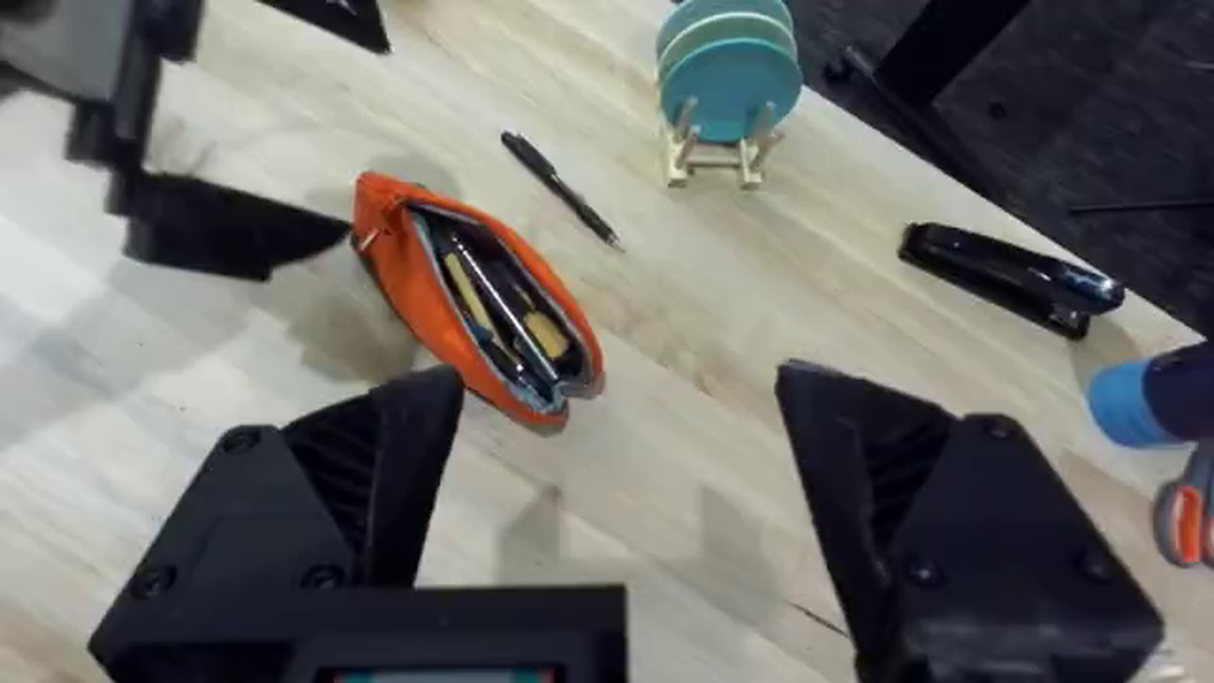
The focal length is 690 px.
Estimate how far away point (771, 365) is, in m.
0.579
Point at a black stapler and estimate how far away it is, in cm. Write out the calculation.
Location: (1004, 279)
Edges: (910, 224), (1101, 313)
Apparent size = √((1101 - 910)² + (313 - 224)²) = 211 px
Real size ≈ 17.2 cm
Depth = focal length × real size / apparent size = 690 × 17.2 / 211 = 56.2 cm
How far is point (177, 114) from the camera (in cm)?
56.4
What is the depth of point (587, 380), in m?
0.503
